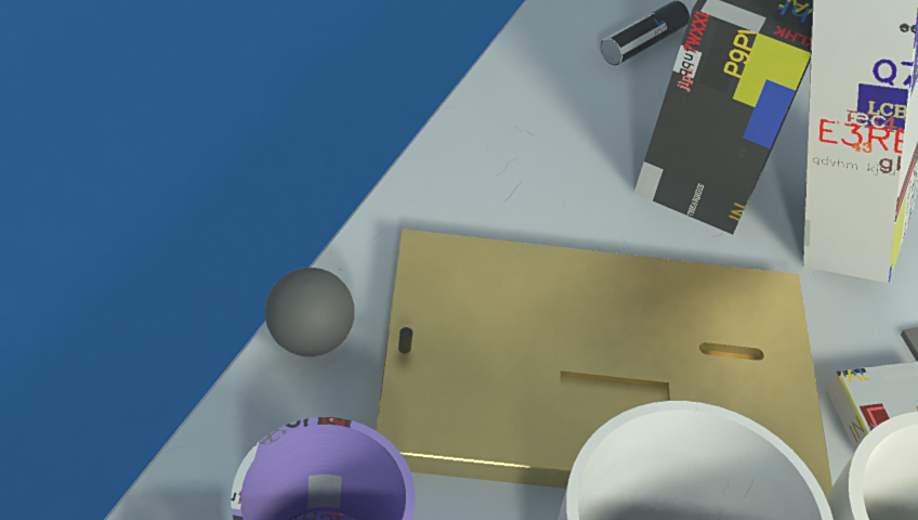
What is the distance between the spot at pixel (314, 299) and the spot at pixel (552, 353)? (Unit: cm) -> 12 cm
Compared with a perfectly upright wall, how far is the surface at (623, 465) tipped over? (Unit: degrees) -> 2 deg
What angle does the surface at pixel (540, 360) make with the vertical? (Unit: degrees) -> 90 deg
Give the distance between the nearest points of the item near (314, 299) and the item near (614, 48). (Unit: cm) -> 26 cm
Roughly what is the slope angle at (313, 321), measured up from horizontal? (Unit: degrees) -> 49 deg
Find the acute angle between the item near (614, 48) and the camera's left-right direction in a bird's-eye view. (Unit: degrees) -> 42 deg
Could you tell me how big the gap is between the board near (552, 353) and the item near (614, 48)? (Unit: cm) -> 16 cm
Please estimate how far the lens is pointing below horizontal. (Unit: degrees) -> 50 deg
